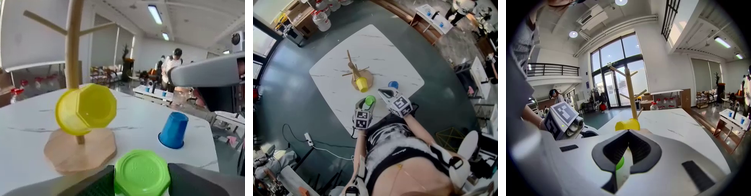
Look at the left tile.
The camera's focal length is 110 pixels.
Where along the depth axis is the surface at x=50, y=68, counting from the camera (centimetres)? about 198.7 centimetres
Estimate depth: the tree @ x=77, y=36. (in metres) about 0.155 metres
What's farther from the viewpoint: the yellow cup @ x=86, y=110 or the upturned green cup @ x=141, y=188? the yellow cup
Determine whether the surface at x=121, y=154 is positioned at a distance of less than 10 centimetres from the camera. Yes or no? no
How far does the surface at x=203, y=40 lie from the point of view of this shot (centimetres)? about 390.4 centimetres
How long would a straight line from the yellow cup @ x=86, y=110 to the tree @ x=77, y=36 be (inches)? about 4.7 inches
